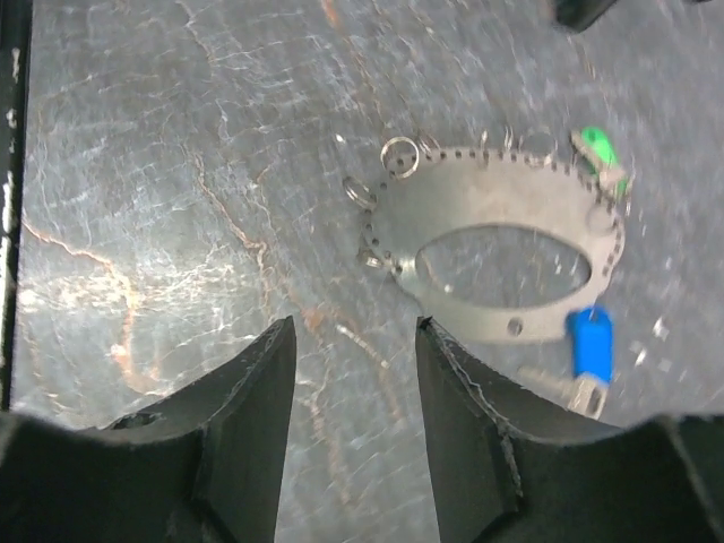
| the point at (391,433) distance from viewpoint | 9.6 inches |
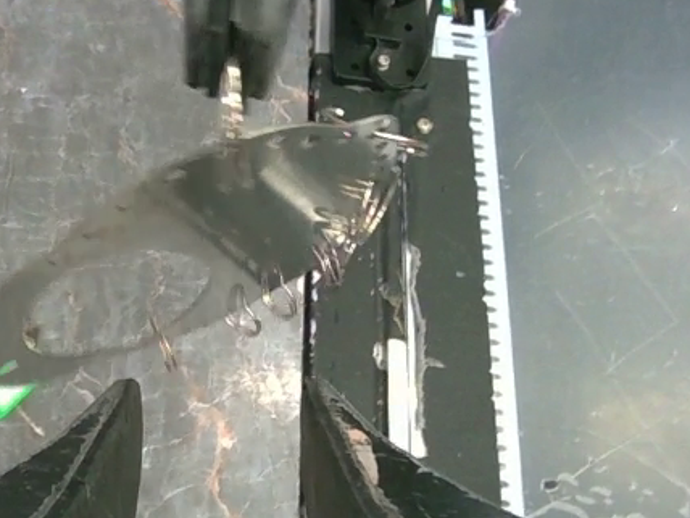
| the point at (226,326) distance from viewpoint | 16.4 inches |
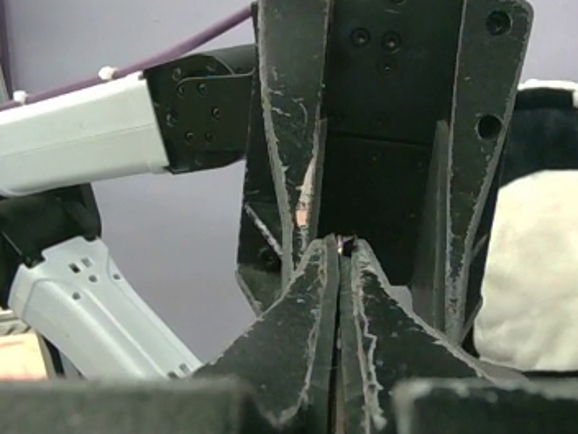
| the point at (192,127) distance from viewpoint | 14.0 inches |
